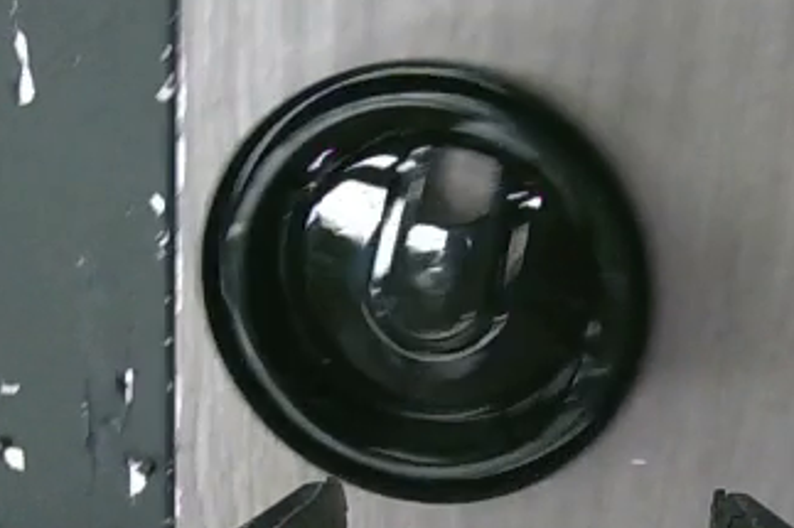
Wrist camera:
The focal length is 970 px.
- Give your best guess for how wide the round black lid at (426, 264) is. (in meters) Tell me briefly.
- To fit around the round black lid at (426, 264), the fingers should spread 0.10 meters.
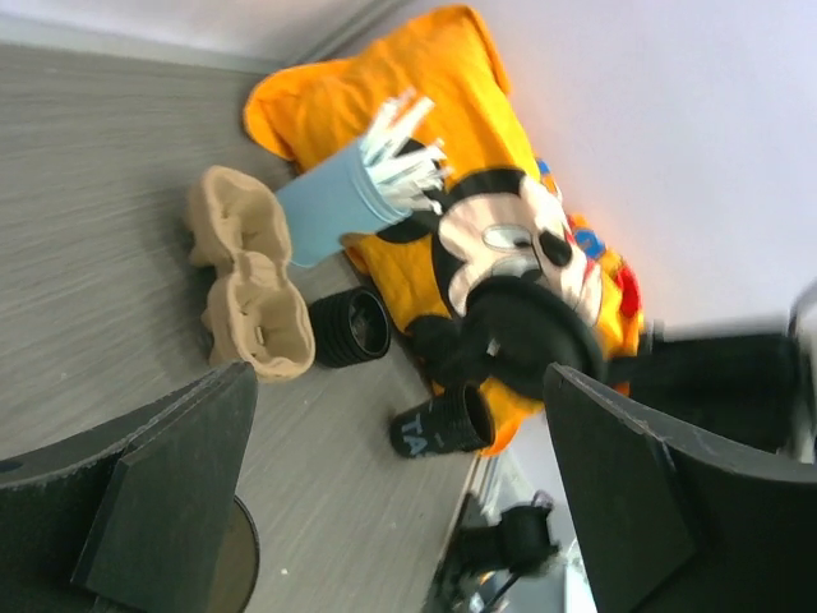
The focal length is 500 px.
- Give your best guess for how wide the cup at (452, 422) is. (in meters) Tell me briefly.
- To fit around the cup at (452, 422), the fingers should spread 0.07 meters.
